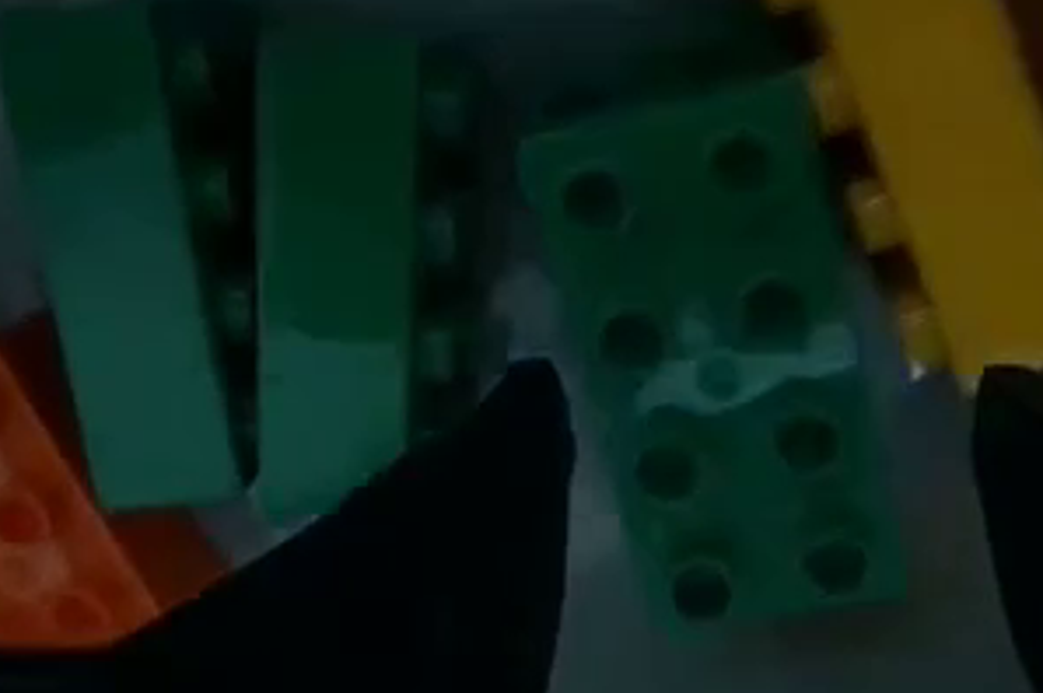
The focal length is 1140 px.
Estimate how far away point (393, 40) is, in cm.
13.3
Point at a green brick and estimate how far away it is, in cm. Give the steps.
Pixel: (694, 250)
Opposite edges: (656, 106), (786, 615)
Apparent size = √((786 − 656)² + (615 − 106)²) = 525 px
Real size ≈ 6.2 cm
Distance = focal length × real size / apparent size = 1140 × 6.2 / 525 = 13.5 cm
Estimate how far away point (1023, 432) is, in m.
0.09
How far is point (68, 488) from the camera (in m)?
0.16
